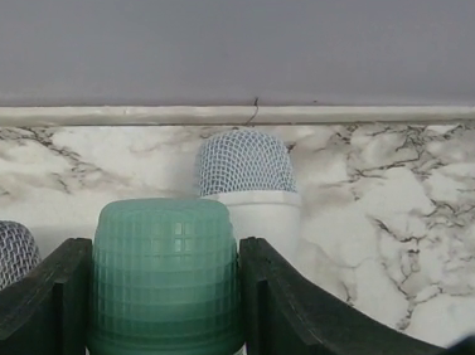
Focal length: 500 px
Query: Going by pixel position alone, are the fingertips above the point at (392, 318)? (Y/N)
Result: Y.
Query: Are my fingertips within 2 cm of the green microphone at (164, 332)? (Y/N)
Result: N.
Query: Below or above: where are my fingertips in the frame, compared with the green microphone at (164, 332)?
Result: Above.
